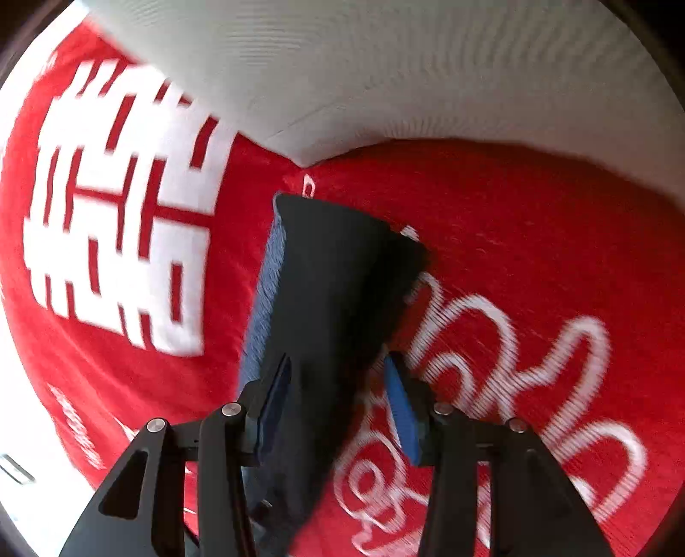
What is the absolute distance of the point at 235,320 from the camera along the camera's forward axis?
0.322m

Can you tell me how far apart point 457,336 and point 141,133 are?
0.337 meters

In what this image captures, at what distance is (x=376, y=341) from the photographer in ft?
0.411

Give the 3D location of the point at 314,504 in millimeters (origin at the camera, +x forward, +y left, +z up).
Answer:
(162, 17, -178)

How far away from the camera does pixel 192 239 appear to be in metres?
0.255

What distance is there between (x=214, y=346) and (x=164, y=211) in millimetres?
186

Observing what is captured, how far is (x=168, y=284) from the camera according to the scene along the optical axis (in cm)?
26.2

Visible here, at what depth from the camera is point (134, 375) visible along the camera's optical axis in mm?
283

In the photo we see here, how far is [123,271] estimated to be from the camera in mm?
237

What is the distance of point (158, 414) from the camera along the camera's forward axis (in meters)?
0.319

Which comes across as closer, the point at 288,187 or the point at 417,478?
the point at 417,478

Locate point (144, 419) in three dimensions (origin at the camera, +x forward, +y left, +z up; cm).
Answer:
(31.7, 32.6, -22.1)

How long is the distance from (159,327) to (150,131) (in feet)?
0.774

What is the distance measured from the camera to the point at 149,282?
252 mm

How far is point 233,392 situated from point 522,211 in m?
0.414

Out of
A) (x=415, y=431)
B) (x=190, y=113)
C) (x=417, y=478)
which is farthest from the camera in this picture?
(x=190, y=113)

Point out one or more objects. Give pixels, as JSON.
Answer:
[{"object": "white pillow", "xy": [428, 77]}, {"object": "pants", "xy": [334, 274]}]
